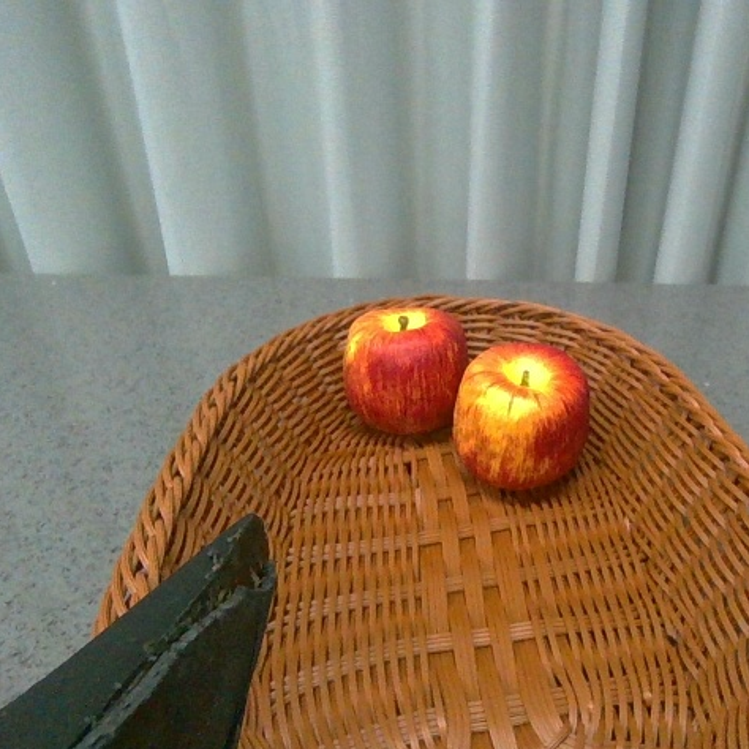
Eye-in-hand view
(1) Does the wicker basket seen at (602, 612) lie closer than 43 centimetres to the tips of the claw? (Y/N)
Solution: Y
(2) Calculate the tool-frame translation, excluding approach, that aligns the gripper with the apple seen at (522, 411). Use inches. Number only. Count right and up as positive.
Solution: (+0.7, -3.3)
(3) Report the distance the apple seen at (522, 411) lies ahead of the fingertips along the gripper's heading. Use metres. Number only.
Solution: 0.166
